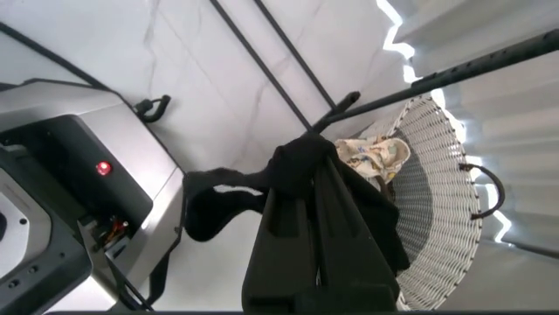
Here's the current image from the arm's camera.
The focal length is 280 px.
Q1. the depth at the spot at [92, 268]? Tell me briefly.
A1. About 35.8 cm.

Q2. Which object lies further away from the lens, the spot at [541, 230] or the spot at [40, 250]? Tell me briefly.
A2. The farther one is the spot at [541, 230].

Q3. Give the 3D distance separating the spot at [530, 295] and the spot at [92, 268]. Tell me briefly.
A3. About 145.7 cm apart.

